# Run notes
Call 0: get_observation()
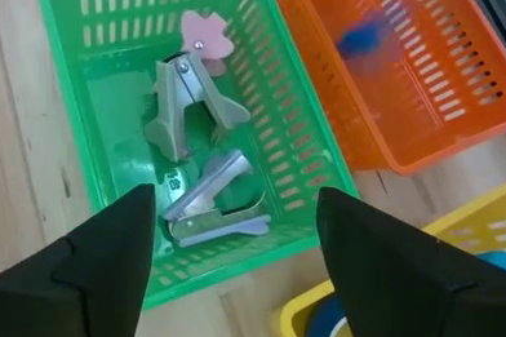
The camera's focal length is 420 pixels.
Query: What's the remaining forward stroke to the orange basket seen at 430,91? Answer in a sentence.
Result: For the fingertips to be even with the orange basket seen at 430,91, the arm must advance 182 mm.
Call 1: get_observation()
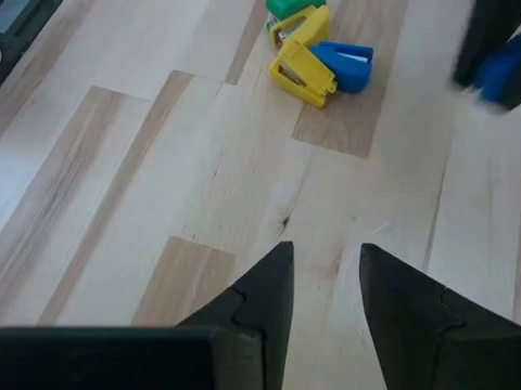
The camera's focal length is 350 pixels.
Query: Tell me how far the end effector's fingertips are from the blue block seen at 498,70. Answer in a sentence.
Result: The distance from the fingertips to the blue block seen at 498,70 is 98 mm.
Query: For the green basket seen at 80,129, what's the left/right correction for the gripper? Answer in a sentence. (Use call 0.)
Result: Centering the tool tip on the green basket seen at 80,129 calls for a sideways translation of 59 mm left.
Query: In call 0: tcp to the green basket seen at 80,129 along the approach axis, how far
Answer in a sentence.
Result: The fingertips would draw level with the green basket seen at 80,129 after a forward move of 66 mm.
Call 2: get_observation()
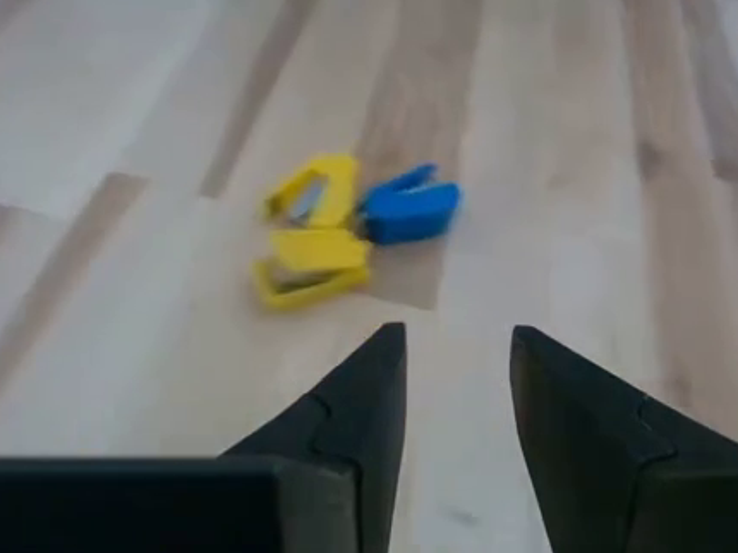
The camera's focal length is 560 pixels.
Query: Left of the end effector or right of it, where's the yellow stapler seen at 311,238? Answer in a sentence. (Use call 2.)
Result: Measured against the claw, the yellow stapler seen at 311,238 lies left.
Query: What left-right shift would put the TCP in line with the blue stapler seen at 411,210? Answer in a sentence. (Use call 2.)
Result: Seen from the wrist camera, the blue stapler seen at 411,210 is offset from the fingertips by 10 mm left.
